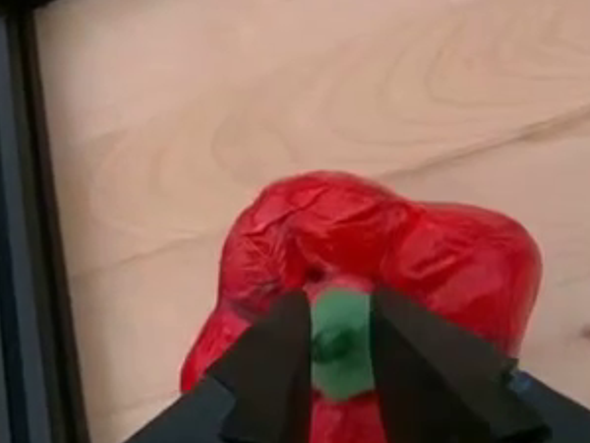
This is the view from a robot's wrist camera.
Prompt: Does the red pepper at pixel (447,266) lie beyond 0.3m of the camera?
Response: nope

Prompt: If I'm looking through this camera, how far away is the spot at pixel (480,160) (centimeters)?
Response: 19.1

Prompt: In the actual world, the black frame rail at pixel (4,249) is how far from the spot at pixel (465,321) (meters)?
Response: 0.153

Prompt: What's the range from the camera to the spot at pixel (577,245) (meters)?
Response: 0.178

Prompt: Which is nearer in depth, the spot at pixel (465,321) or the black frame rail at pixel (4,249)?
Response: spot at pixel (465,321)

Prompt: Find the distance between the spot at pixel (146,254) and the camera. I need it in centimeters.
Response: 20.8

